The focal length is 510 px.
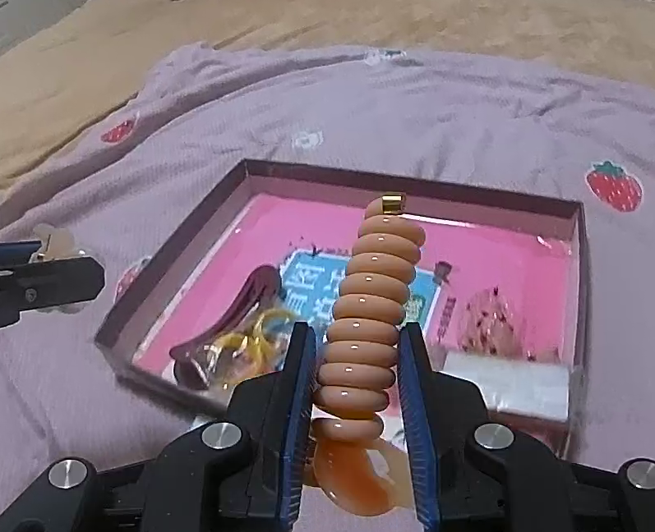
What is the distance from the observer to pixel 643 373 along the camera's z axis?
0.276 m

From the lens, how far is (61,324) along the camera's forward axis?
1.250 feet

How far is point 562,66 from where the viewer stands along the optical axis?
23.68 inches

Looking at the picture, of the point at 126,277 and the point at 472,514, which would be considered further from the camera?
the point at 126,277

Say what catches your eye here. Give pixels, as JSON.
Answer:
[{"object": "orange spiral hair tie", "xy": [370, 312]}]

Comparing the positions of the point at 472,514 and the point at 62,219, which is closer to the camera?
the point at 472,514

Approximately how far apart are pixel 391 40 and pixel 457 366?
61.0 cm

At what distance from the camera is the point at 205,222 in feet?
1.389

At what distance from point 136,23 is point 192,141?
0.793m

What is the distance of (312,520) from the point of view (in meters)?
0.255

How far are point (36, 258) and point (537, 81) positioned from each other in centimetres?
57.0

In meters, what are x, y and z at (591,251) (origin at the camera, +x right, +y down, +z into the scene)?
(0.205, -0.008, 0.356)

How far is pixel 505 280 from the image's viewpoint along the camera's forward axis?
35.7cm

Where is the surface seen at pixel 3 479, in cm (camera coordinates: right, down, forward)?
(-23.0, 15.7, 28.2)

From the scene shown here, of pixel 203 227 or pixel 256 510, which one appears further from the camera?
pixel 203 227

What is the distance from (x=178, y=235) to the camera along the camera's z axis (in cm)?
39.7

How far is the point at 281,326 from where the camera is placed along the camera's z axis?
343mm

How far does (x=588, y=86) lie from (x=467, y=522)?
0.621 metres
